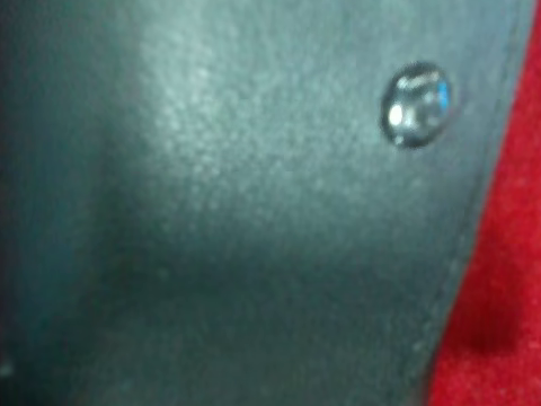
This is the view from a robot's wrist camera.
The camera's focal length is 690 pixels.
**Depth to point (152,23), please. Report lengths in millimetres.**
About 70 mm

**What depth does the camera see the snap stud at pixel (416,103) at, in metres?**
About 0.08 m

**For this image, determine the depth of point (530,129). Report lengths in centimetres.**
About 12 cm

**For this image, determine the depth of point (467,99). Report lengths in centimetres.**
About 8 cm

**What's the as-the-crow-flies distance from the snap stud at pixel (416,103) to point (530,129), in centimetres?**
About 4 cm

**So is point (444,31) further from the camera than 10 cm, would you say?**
No

